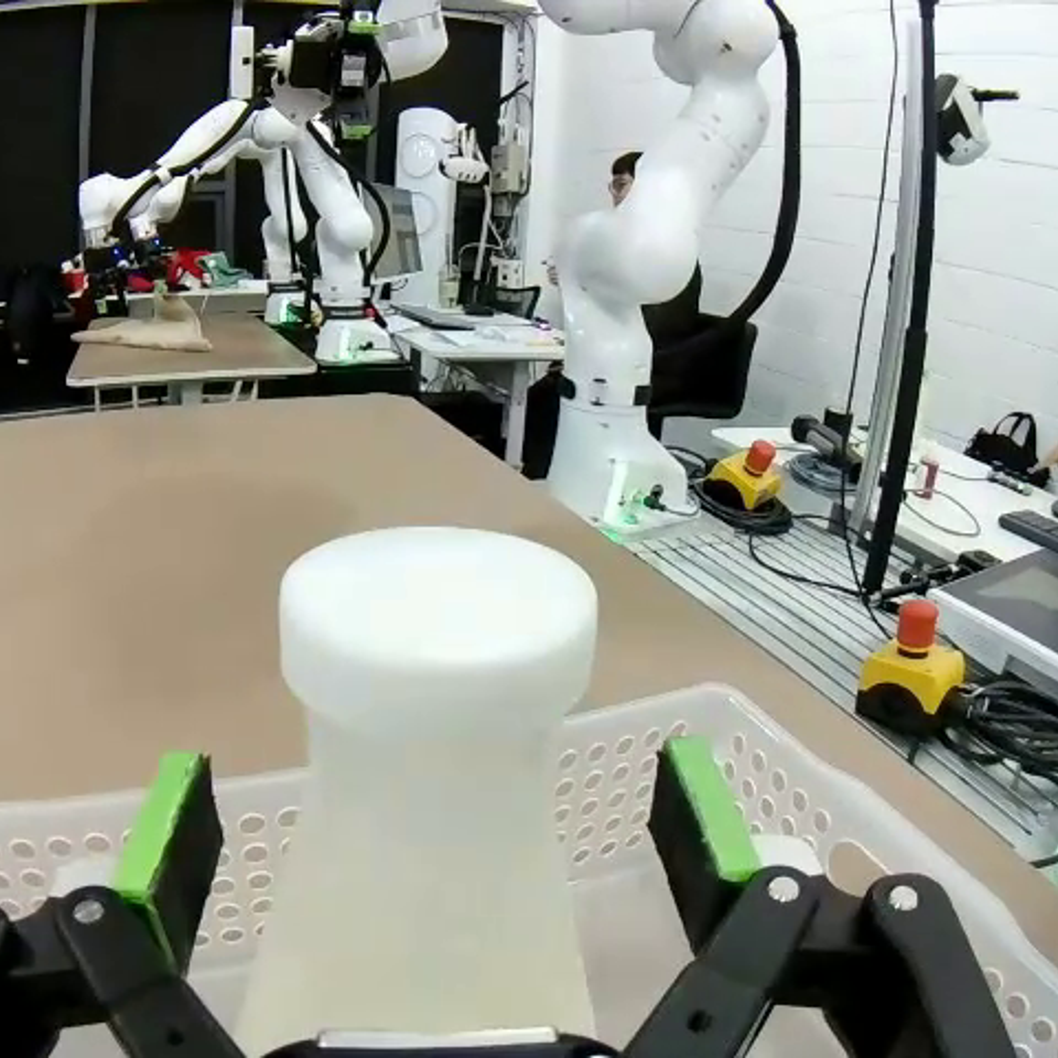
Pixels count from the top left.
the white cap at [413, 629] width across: 46 mm
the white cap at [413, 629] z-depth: 109 mm
